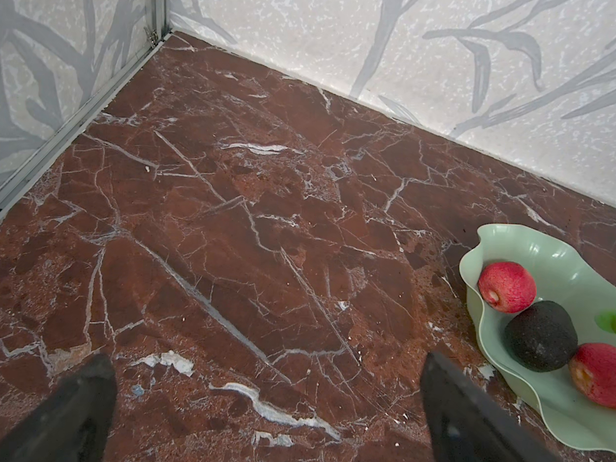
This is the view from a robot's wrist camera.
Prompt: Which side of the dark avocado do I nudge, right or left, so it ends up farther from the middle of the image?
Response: left

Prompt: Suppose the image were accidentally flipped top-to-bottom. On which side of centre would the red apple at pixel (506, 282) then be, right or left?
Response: right

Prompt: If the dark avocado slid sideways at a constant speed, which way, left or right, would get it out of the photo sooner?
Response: right

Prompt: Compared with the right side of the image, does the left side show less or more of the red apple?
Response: less

